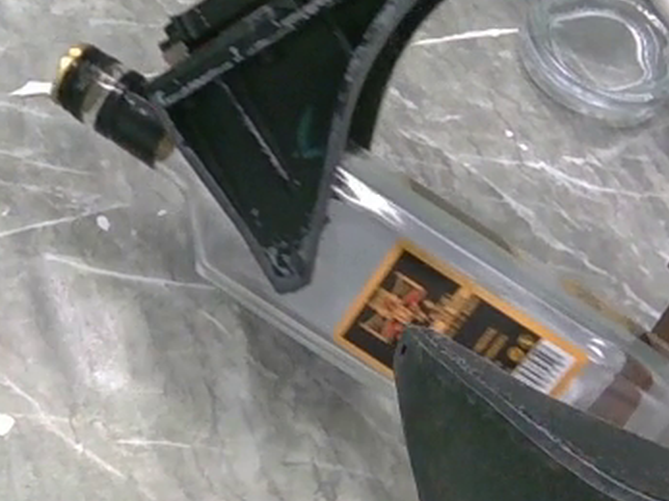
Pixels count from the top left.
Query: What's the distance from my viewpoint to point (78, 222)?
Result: 38.6 cm.
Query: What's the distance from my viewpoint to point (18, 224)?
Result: 37.6 cm.
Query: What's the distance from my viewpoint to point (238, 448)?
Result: 35.6 cm.
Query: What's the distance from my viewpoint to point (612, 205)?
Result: 47.4 cm.
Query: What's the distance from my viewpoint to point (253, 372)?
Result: 37.4 cm.
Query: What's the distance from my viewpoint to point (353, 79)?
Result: 26.1 cm.
